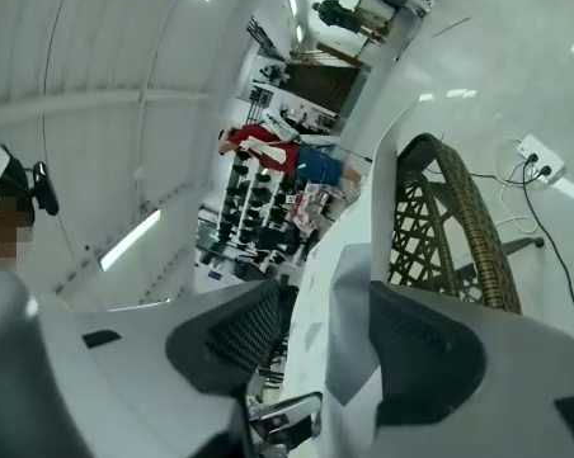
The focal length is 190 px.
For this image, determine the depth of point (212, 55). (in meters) 2.452 m.
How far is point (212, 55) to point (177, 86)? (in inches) 38.4 in.
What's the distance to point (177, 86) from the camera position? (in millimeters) 2238 mm.
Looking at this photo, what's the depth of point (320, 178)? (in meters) 1.777 m.
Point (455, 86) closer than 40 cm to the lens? No.
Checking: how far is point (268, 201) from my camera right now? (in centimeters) 344.6 cm.
